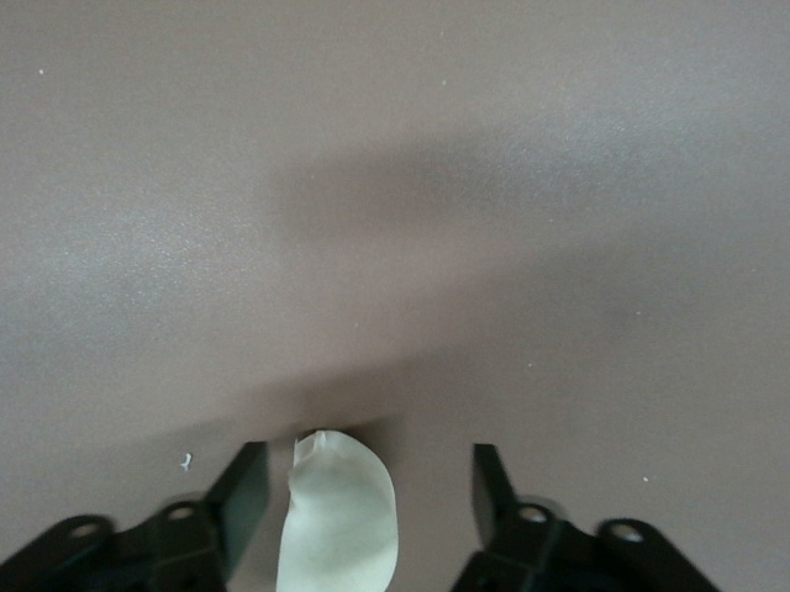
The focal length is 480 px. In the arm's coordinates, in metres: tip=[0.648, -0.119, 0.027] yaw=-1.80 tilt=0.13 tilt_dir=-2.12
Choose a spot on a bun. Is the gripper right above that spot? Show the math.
Bun: pixel (336, 519)
Where the gripper would land: (368, 482)
Offset right in the image: about -0.011 m
Offset up in the image: about -0.008 m
Image right, in the arm's axes = (cos(yaw), sin(yaw)) = (cos(-1.80), sin(-1.80)) = (-0.227, -0.974)
Image up, in the arm's axes = (-sin(yaw), cos(yaw)) = (0.974, -0.227)
Move = offset right * image right + offset up * image up = -0.011 * (-0.227, -0.974) + (-0.008) * (0.974, -0.227) = (-0.005, 0.013) m
Target = tip + move = (0.648, -0.119) + (-0.005, 0.013) = (0.643, -0.106) m
Length of the move = sqrt((-0.005)^2 + 0.013^2) = 0.014 m
Lined up (within 0.02 m)? 0.014 < 0.02, so yes
